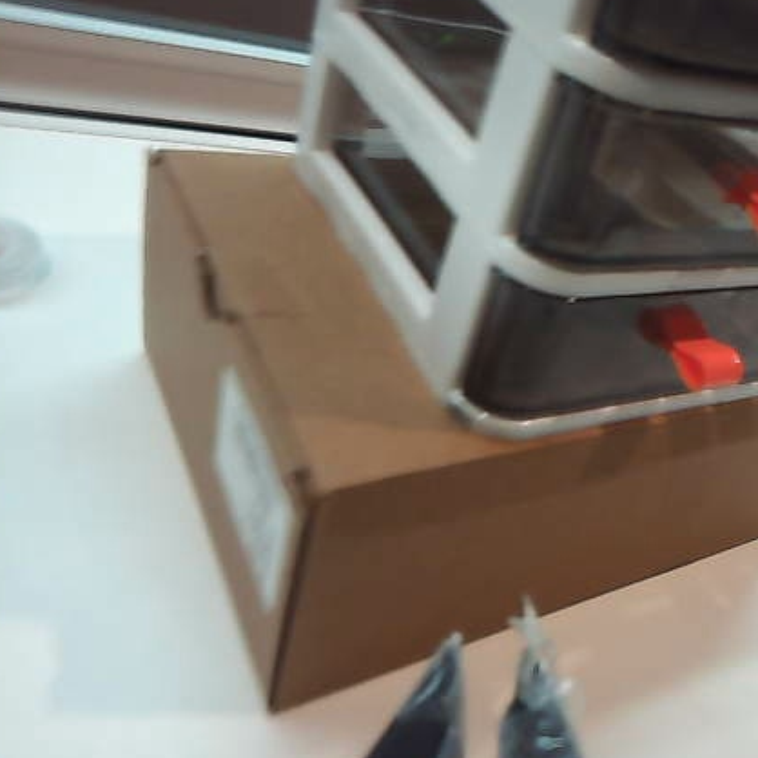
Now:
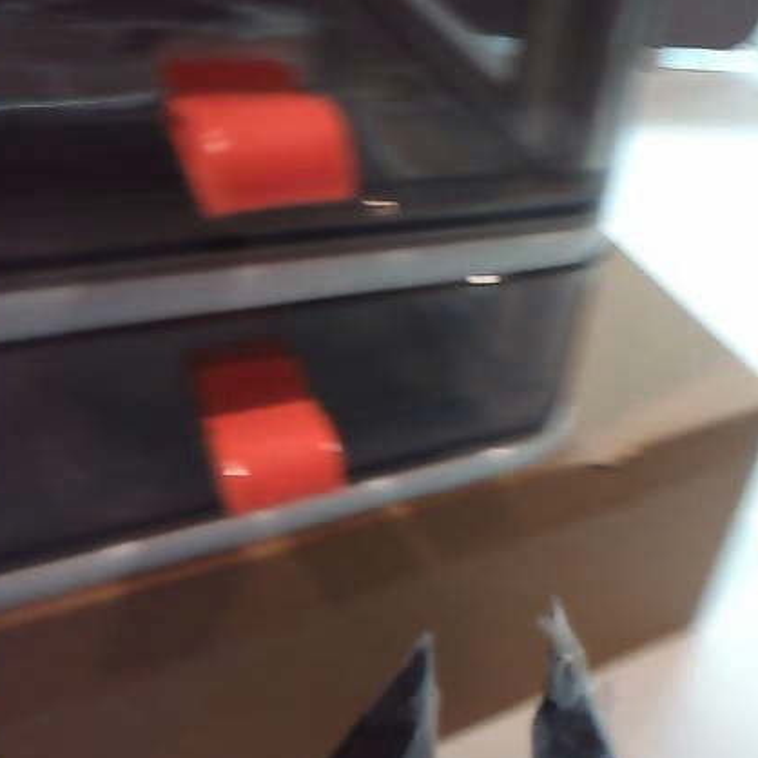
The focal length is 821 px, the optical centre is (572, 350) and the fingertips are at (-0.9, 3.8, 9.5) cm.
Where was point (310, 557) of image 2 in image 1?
[671, 428]
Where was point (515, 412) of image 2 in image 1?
out of view
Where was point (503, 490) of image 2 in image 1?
[753, 406]
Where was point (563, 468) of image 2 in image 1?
out of view
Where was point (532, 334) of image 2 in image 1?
out of view
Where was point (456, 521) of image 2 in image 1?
[728, 421]
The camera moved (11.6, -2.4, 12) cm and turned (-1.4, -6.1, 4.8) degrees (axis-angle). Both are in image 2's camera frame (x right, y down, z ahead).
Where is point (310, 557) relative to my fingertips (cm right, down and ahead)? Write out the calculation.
Same point in image 1: (671, 428)
Lens distortion: small
Corrected for the turn = (671, 428) rotated by (1.4, 6.1, -4.8) degrees = (766, 397)
Shift in x = 766 - 310 = 456 px
Pixels from centre = 766 - 572 = 194 px
Depth = (focal length * move right - pixels from centre * move ahead) / shift = (821 * 11.6 - 194 * 12) / 456 = (9523.6 - 2328) / 456 = 7195.6 / 456 = 15.8 cm
Right of the camera = (x - centre x) * depth / focal length = (310 - 572) * 15.8 / 821 = -5.0 cm
Down from the camera = (y - centre y) * depth / focal length = (557 - 350) * 15.8 / 821 = 4.0 cm
Offset = (right, down, depth) - fingertips = (-5.0, 4.0, 15.8) - (-0.9, 3.8, 9.5) = (-4.1, 0.2, 6.3) cm
Between the fingers? no
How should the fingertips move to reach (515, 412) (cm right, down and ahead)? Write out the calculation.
Same point in image 1: out of view, so can't triangulate
Estimated depth: about 17.5 cm
Right of the camera = (x - centre x) * depth / focal length = (515 - 572) * 17.5 / 821 = -1.2 cm
Down from the camera = (y - centre y) * depth / focal length = (412 - 350) * 17.5 / 821 = 1.3 cm
Offset = (right, down, depth) - fingertips = (-1.2, 1.3, 17.5) - (-0.9, 3.8, 9.5) = (-0.3, -2.5, 8.0) cm
Between the fingers? no
